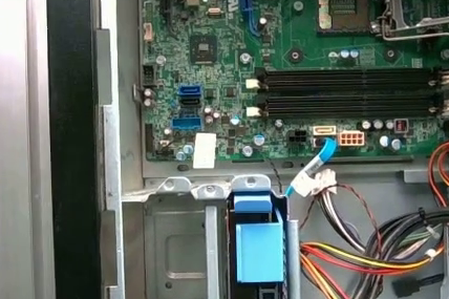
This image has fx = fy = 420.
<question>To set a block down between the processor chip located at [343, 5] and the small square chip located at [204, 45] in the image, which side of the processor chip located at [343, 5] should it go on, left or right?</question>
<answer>left</answer>
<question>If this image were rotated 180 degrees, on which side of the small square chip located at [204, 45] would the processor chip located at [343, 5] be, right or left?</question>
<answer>left</answer>
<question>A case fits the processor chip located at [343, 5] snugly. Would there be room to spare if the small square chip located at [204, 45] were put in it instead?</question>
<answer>yes</answer>
